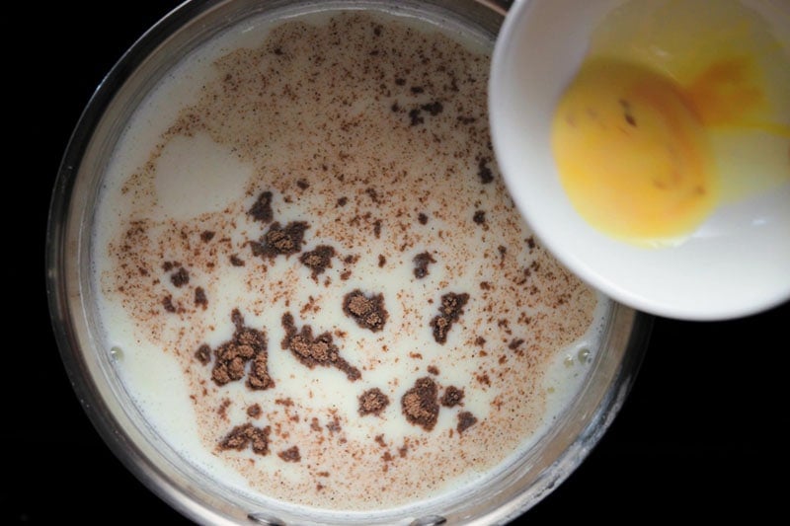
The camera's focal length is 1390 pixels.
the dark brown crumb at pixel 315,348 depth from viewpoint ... 0.444m
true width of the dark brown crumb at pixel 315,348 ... 0.013m
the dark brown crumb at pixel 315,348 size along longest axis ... 0.030m
